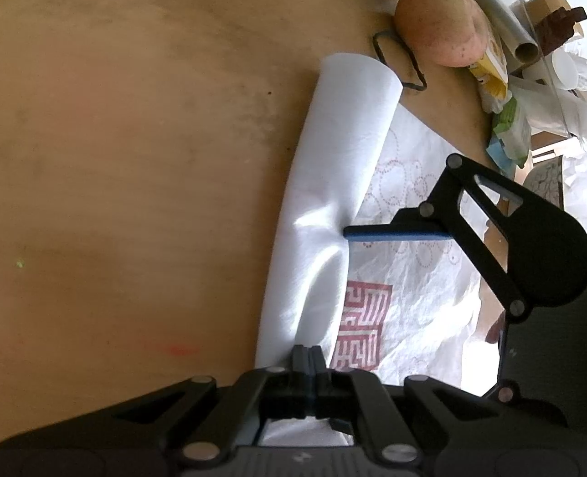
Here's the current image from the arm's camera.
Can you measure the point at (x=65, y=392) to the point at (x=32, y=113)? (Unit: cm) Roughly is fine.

12

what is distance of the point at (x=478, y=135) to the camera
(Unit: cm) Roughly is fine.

35

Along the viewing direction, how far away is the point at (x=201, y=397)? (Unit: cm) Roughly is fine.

8

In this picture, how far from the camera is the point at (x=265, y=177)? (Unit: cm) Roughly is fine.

17

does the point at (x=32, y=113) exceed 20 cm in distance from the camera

no

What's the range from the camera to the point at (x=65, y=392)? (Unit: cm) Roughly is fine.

11

